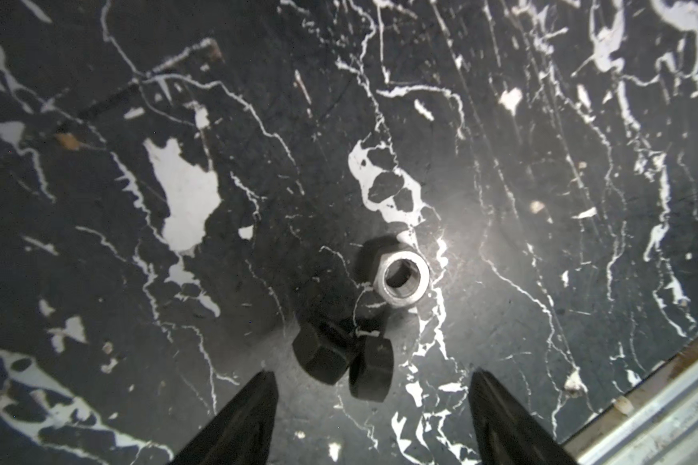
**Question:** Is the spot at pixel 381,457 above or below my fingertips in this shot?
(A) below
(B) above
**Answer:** A

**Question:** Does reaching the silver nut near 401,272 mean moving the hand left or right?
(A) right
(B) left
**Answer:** A

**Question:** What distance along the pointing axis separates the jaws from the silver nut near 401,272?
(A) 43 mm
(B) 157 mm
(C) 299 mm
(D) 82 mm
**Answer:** A

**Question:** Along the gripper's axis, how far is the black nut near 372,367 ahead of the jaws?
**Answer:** 10 mm

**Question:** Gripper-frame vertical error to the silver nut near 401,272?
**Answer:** up 16 mm

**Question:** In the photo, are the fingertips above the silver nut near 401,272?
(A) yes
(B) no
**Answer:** B

